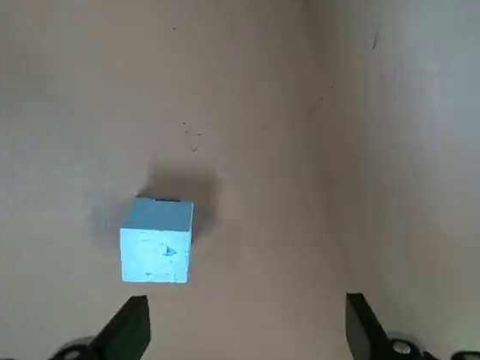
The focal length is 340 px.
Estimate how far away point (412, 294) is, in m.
0.458
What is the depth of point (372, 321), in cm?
11.6
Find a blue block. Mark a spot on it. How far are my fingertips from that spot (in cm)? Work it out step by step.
Where the fingertips would meet: pixel (250, 296), depth ~ 15.6 cm
Blue block: pixel (158, 240), depth ~ 30.9 cm
Forward = object depth - fingertip depth = 30.9 - 15.6 = 15.3 cm
Right of the fingertips ~ -9.4 cm
Down from the fingertips ~ 0.2 cm
Distance = sqrt(forward**2 + right**2 + down**2) = sqrt(15.3**2 + (-9.4)**2 + 0.2**2) = 18.0 cm
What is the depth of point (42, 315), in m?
0.391
